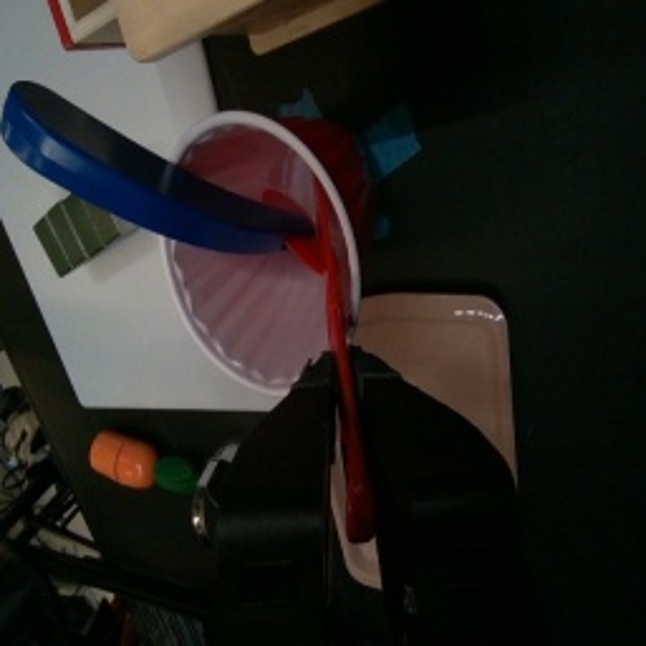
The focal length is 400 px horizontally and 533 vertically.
**Say whether pixel (x=609, y=230) is located less than 0.5 m from the camera that shot this. Answer yes or no.**
Yes

**Report the depth value at the pink plate at pixel (x=455, y=382). In meters, please. Use a full sentence.**
From where the picture was taken, the pink plate at pixel (x=455, y=382) is about 0.271 m away.

**How much distance separates the camera from pixel (x=571, y=374) (meters)? Use a full sentence.**
Looking through the camera, pixel (x=571, y=374) is about 0.245 m away.

**Report the depth value at pixel (x=427, y=344). In meters, please. Use a full sentence.**
In this image, the depth of pixel (x=427, y=344) is roughly 0.272 m.

